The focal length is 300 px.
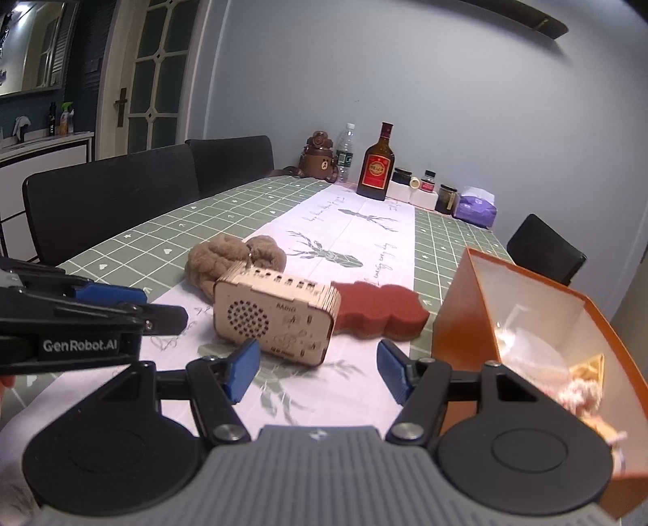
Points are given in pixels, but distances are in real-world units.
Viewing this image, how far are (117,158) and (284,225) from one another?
36.5 centimetres

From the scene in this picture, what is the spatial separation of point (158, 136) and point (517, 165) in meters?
1.729

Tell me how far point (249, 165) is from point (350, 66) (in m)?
0.541

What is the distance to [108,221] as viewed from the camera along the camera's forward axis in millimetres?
435

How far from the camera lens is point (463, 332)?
243mm

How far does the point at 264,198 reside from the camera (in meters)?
0.727

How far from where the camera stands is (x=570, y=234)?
0.915 metres

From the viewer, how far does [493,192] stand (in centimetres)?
96.9

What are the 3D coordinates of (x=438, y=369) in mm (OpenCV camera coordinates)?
(38, 31, 90)

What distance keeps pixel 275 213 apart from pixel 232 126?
74.7 cm

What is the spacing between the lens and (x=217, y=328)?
0.285m

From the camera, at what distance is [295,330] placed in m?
0.266

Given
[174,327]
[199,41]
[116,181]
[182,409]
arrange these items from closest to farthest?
1. [174,327]
2. [182,409]
3. [116,181]
4. [199,41]

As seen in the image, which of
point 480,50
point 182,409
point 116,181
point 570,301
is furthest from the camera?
point 480,50

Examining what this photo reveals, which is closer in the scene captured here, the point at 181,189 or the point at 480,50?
the point at 181,189

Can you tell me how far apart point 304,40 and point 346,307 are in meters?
1.105

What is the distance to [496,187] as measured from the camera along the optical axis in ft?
3.140

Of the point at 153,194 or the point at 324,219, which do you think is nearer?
the point at 153,194

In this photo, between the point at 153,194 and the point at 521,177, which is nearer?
the point at 153,194

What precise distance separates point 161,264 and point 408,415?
0.409 meters

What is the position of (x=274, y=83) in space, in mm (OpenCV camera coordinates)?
(-178, -746, 1025)

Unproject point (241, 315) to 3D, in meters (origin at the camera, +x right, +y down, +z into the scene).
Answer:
(-0.073, 0.040, 0.274)

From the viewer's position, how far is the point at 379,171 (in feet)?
2.972
